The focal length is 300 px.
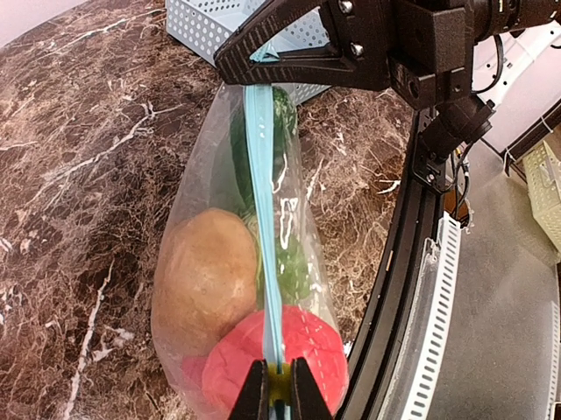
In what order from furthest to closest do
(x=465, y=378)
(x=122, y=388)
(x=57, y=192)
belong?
(x=465, y=378) → (x=57, y=192) → (x=122, y=388)

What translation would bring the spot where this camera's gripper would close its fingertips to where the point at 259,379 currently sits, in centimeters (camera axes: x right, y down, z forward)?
(-0.6, -0.6, -1.6)

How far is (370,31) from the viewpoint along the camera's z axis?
0.106 meters

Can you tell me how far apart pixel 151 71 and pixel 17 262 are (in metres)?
0.307

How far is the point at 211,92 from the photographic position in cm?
38.7

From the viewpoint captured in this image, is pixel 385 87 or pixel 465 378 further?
pixel 465 378

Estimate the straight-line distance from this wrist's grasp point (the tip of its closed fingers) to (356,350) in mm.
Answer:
217

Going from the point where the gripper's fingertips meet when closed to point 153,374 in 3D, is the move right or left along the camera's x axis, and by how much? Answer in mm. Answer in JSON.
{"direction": "left", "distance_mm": 102}

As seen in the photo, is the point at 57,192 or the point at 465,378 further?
the point at 465,378

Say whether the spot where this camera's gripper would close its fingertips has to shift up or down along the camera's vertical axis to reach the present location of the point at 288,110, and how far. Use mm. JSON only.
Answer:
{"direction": "up", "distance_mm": 105}

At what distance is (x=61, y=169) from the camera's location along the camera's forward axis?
27.0 cm

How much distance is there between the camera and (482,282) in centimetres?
37.0

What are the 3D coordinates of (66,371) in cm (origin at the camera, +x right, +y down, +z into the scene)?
(-17.5, 13.6, 18.7)

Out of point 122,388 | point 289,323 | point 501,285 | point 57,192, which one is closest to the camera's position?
point 289,323

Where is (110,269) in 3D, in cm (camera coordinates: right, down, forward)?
(-14.8, 5.3, 24.3)

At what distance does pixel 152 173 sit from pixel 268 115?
0.214 meters

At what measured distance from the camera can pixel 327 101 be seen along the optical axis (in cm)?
45.4

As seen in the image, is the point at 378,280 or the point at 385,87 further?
the point at 378,280

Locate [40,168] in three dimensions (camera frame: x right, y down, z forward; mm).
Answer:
(-257, -48, 262)

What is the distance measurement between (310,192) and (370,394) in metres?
0.236

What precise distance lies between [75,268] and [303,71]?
250 mm

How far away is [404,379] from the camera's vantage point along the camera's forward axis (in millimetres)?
269

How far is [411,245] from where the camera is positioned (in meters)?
0.362

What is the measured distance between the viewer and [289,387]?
0.086 m

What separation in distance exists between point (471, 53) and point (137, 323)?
0.288 metres

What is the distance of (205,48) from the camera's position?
39.5cm

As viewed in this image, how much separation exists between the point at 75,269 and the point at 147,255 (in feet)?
0.237
